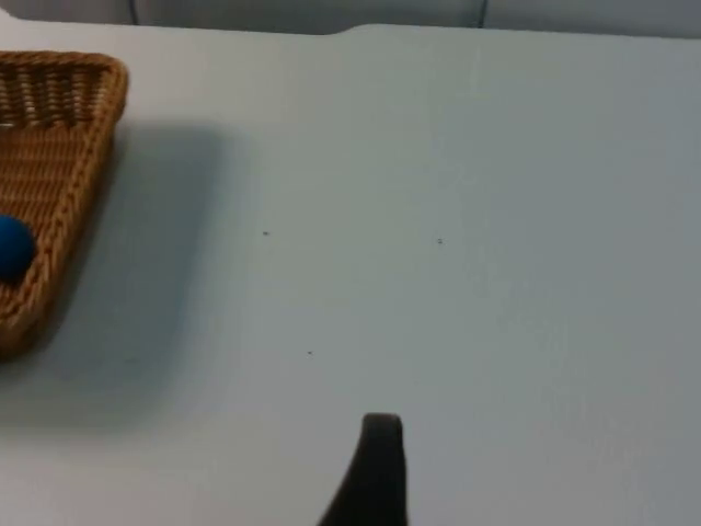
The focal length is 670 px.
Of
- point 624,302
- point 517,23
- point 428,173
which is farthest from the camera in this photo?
point 517,23

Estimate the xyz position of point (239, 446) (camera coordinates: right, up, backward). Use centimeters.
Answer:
(-6.8, -10.2, -41.3)

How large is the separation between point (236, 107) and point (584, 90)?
340 millimetres

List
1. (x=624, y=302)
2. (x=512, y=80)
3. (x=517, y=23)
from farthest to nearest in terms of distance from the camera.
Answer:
(x=517, y=23), (x=512, y=80), (x=624, y=302)

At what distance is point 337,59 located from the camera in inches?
27.36

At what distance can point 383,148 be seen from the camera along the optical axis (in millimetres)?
601

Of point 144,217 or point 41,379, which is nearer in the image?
point 41,379

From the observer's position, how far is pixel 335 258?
1.690 feet

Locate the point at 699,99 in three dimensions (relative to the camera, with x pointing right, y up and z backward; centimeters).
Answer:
(33.8, 17.7, -65.1)

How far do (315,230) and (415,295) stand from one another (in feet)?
0.331

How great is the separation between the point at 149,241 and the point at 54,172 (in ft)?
0.385

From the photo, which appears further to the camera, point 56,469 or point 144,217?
point 144,217

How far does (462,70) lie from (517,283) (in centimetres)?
28.3

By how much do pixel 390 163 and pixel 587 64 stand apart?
26.1cm

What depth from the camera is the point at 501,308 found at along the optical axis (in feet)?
1.587

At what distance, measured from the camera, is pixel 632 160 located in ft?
1.939

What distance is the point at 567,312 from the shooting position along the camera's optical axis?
481 mm

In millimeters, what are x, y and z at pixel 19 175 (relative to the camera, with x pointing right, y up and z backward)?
(-276, 89, -564)

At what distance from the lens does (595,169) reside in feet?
1.914

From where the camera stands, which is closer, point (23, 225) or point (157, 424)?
point (157, 424)

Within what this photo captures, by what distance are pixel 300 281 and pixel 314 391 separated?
0.096 m

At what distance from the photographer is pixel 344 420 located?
0.425 meters

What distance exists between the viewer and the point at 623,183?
57.1cm
